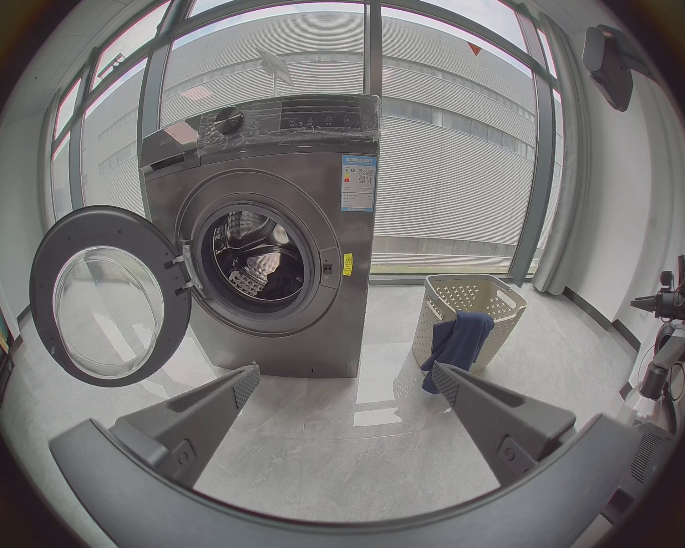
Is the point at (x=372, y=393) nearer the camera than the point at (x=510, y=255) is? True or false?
True
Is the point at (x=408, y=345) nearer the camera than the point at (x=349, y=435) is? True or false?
False
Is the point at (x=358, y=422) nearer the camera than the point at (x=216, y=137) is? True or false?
False
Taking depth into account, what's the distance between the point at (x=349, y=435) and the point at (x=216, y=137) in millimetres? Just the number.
842
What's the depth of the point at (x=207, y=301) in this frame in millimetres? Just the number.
480
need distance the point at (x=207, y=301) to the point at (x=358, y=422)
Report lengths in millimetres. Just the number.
604
